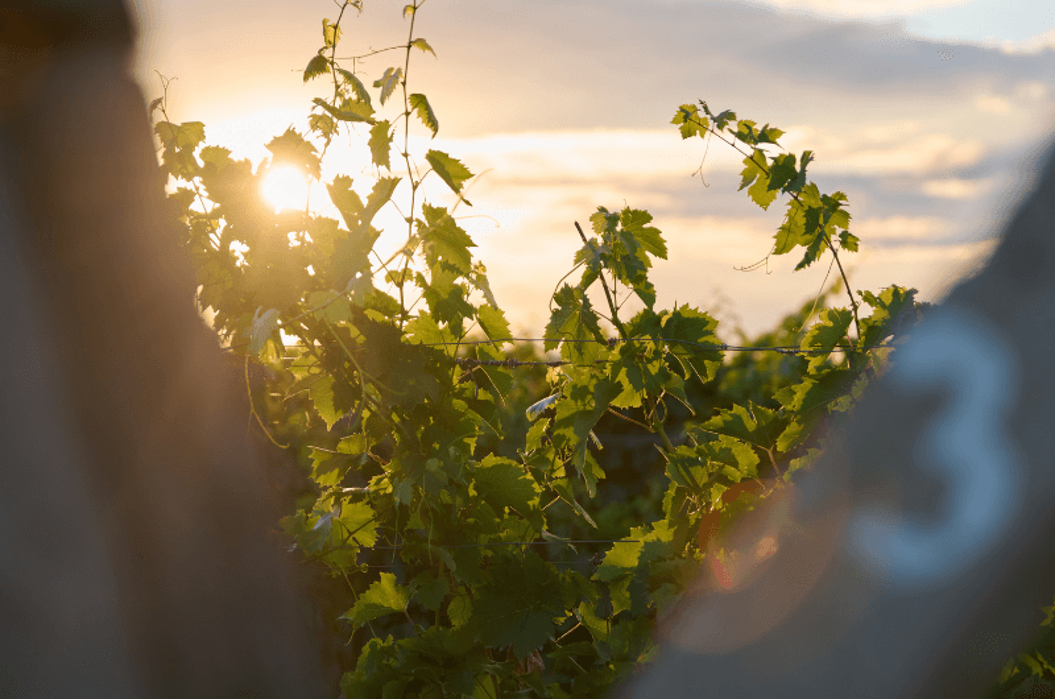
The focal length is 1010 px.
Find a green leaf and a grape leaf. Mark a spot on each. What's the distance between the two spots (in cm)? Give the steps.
Green leaf: at (518, 606), depth ≈ 158.5 cm
Grape leaf: at (379, 600), depth ≈ 167.2 cm
Difference in the image plane ≈ 23.2 cm
Depth difference = 167.2 - 158.5 = 8.7 cm
Straight-line distance = √(difference in the image plane² + depth difference²) = √(23.2² + 8.7²) = 24.8 cm
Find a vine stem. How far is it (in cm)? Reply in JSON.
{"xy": [799, 201], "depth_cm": 164.8}
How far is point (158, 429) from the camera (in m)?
1.088
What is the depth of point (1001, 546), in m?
0.810
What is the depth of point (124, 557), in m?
1.071
